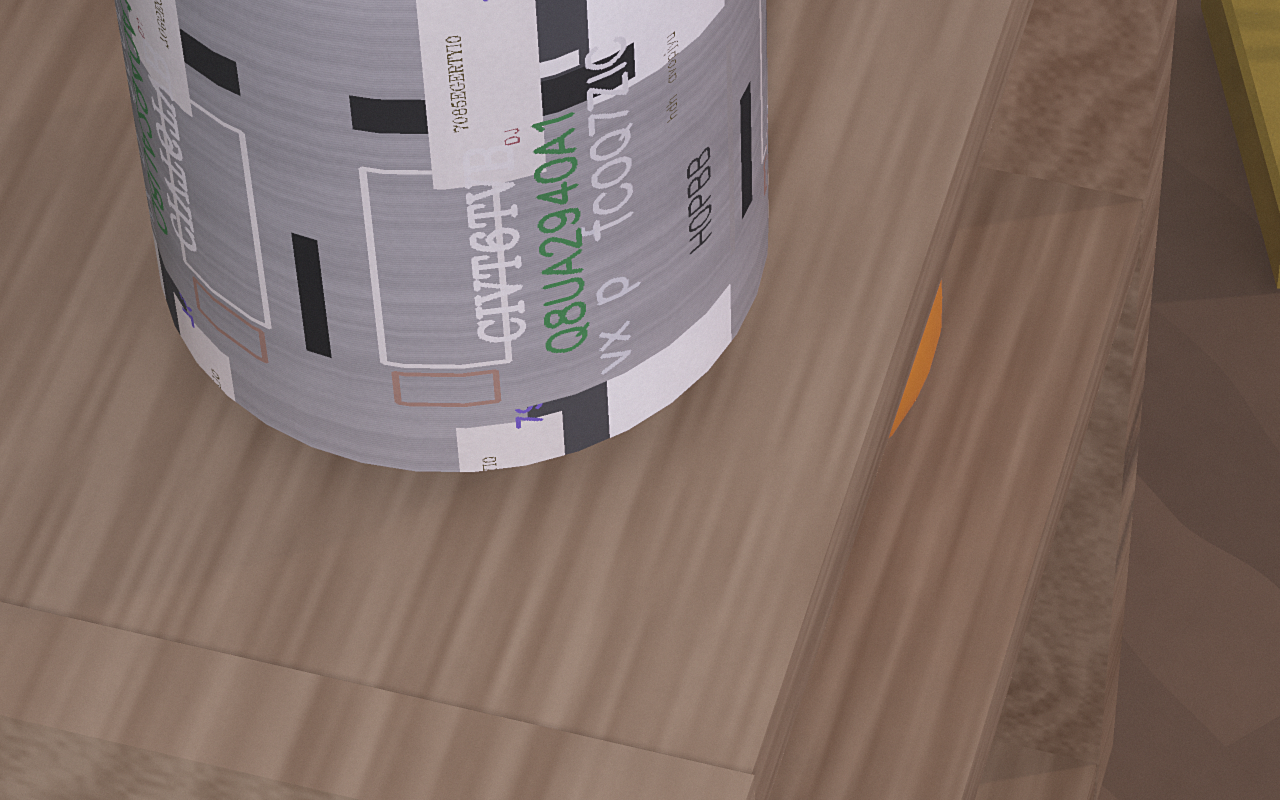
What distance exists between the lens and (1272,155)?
3.965 feet

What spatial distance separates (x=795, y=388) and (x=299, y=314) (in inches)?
2.97

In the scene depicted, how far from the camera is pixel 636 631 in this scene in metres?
0.651

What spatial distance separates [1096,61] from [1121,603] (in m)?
0.189

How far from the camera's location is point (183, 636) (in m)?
0.652

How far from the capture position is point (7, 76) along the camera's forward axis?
2.349ft

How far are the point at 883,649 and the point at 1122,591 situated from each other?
0.198 m

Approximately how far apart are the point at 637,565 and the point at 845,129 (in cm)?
8.3

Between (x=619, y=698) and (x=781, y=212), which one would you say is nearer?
(x=619, y=698)

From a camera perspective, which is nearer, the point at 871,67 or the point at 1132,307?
the point at 871,67

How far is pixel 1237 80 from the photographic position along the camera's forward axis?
4.050 ft

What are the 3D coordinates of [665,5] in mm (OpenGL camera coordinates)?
(3, 49, -606)

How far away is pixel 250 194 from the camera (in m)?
0.626

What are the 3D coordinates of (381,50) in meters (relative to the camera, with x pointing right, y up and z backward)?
(-0.032, 0.043, -0.594)

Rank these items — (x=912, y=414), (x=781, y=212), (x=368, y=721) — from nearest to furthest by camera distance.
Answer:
(x=368, y=721)
(x=781, y=212)
(x=912, y=414)

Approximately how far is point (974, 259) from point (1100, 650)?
15.8 centimetres

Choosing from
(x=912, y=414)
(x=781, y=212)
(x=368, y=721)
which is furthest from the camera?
(x=912, y=414)

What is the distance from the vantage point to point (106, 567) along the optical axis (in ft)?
2.165

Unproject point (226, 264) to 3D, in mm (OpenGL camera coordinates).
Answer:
(-55, 18, -643)

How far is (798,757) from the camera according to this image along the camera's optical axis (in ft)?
2.871

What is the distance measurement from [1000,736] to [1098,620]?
57 mm

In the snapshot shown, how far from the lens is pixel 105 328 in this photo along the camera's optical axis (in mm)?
686
